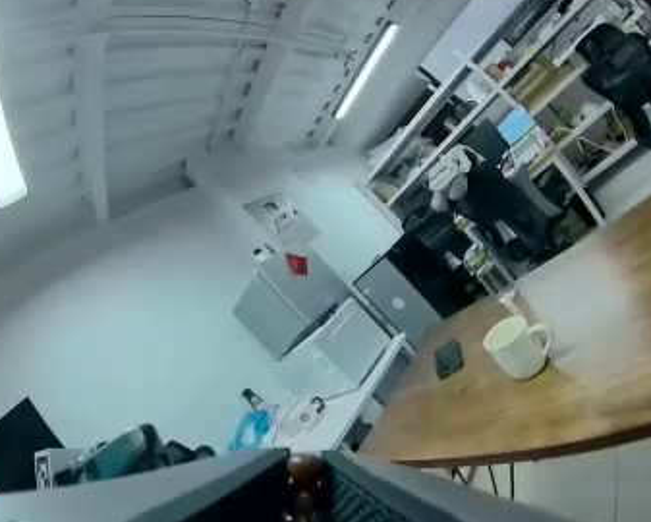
- camera-to-point at (240, 217) distance: 3.4 metres.
- Euclidean distance the point at (252, 84) to the point at (528, 72): 3.5 metres.
- lens-to-point at (277, 58) distance: 3.1 metres.
- the point at (252, 84)-the point at (120, 126) closer to camera: The point at (120, 126).
- measured distance the point at (240, 217) to the point at (277, 58): 1.9 metres.
- viewer distance to the point at (97, 188): 2.4 metres.
- the point at (97, 188) / the point at (124, 171) distance: 0.6 metres.
